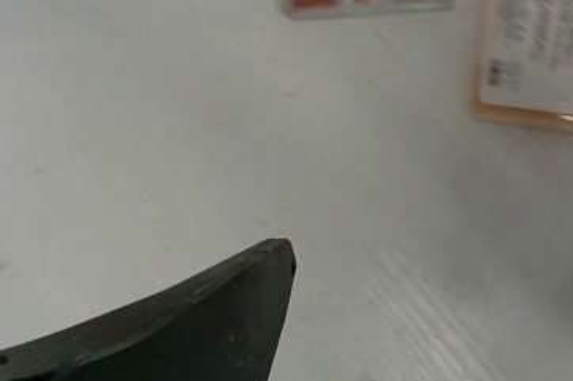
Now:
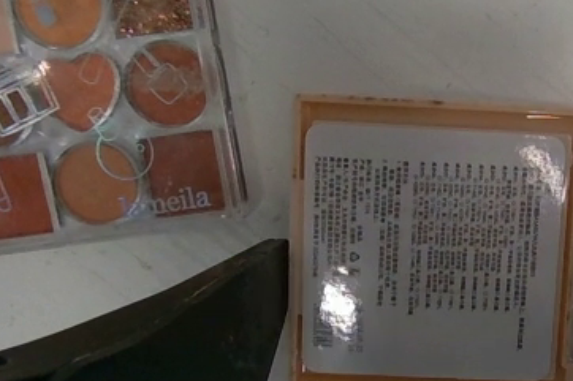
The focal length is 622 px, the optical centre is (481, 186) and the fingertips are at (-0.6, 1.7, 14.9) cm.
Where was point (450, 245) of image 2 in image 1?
out of view
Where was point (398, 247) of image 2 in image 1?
[549, 24]
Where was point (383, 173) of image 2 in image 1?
out of view
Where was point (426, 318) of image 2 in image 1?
[561, 72]
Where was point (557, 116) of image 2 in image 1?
out of view
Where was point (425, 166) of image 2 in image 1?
out of view
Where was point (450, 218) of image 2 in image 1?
out of view
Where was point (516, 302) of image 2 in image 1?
out of view
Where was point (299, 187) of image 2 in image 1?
out of view
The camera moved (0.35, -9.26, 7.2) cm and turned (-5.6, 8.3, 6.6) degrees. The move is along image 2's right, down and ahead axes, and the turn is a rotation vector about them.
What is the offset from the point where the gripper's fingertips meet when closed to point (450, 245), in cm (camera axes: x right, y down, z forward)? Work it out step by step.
Match in image 1: out of view, so can't triangulate
Estimated depth: about 14.0 cm
Right of the camera = (x - centre x) * depth / focal length = (450 - 481) * 14.0 / 622 = -0.7 cm
Down from the camera = (y - centre y) * depth / focal length = (245 - 186) * 14.0 / 622 = 1.3 cm
Offset = (right, down, depth) - fingertips = (-0.7, 1.3, 14.0) - (-0.6, 1.7, 14.9) = (-0.1, -0.4, -0.9) cm
Would the fingertips close on that exact spot? yes
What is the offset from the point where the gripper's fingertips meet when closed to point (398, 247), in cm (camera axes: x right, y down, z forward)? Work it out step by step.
Match in image 1: (549, 24)
Lens distortion: small
With the camera's turn undone = (549, 24) rotated by (5.6, -8.3, -6.6) degrees = (436, -44)
Shift in y = -44 - 247 = -291 px
Pixels from centre = -44 - 186 = -230 px
Depth = (focal length * move down - pixels from centre * move ahead) / shift = (622 * (-9.26) - (-230) * 7.2) / (-291) = (-5759.72 - (-1656)) / (-291) = -4103.72 / (-291) = 14.1 cm
Right of the camera = (x - centre x) * depth / focal length = (398 - 481) * 14.1 / 622 = -1.9 cm
Down from the camera = (y - centre y) * depth / focal length = (247 - 186) * 14.1 / 622 = 1.4 cm
Offset = (right, down, depth) - fingertips = (-1.9, 1.4, 14.1) - (-0.6, 1.7, 14.9) = (-1.3, -0.3, -0.8) cm
Would the fingertips close on that exact spot? yes
